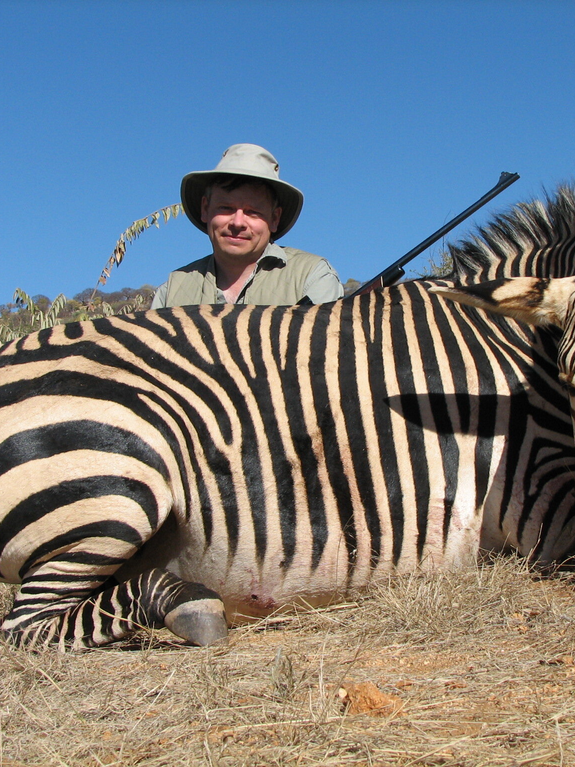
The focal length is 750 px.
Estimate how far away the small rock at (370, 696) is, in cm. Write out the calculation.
Edge pixels: (337, 696), (403, 702)
Physical size ≈ 19.9 cm
Size in pixels = √((403 − 337)² + (702 − 696)²) = 66 px
Distance = focal length × physical size ÷ size in pixels = 750 × 19.9 ÷ 66 = 226.1 cm
